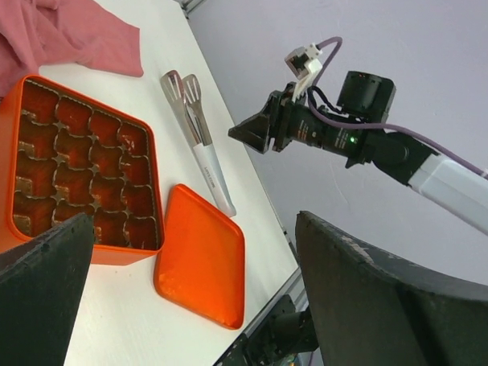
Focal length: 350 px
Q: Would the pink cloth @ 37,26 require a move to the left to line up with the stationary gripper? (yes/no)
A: no
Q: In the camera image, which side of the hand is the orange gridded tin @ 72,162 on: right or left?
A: left
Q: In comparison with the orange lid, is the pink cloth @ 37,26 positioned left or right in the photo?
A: left
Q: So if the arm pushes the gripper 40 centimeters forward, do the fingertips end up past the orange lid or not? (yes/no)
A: yes
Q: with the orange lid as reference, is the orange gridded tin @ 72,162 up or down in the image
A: up
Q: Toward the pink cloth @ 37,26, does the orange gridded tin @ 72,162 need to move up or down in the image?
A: up
